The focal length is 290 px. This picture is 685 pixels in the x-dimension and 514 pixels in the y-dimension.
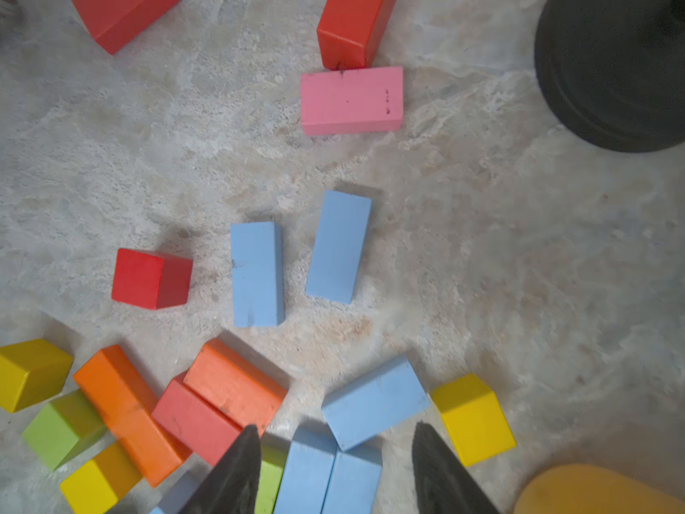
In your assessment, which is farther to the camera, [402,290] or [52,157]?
[52,157]

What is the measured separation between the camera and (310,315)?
19.2 centimetres

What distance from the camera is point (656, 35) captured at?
164 millimetres

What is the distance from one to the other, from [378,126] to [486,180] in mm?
75

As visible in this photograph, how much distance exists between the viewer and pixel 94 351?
0.674 ft

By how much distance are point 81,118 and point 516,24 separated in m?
0.30

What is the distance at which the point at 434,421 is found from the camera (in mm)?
182

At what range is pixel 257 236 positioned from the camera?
18.1 cm

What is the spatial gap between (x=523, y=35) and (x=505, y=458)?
0.24m

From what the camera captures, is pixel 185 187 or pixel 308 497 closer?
pixel 308 497

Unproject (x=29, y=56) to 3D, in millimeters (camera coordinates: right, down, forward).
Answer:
(-236, -141, 220)

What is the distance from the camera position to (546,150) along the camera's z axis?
0.18 meters

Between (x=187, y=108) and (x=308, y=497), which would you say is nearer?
(x=308, y=497)

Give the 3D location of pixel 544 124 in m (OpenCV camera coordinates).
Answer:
(0.124, -0.075, 0.182)

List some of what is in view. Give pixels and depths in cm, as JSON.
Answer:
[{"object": "blue brick", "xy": [376, 401], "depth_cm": 17.1}]

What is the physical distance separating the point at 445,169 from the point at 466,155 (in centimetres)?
1.5

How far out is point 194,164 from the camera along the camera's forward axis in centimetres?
20.4

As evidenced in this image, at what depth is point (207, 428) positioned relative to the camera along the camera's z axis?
18.0 centimetres
